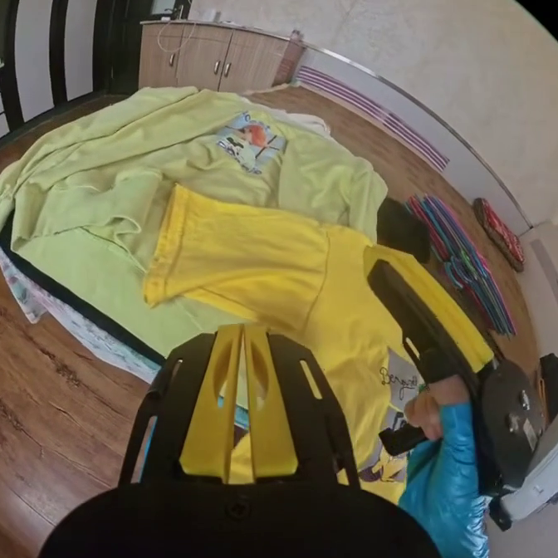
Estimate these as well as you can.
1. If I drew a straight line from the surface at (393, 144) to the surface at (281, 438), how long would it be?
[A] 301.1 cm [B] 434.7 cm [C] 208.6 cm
C
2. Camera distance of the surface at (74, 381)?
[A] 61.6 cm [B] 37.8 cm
A
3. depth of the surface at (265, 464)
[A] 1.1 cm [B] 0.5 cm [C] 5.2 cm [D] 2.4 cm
C
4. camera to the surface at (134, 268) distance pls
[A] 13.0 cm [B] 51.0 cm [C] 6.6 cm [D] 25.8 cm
D
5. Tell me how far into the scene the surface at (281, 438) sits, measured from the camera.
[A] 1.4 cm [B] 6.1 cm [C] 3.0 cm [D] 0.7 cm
B
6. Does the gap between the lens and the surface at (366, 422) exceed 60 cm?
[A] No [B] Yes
A
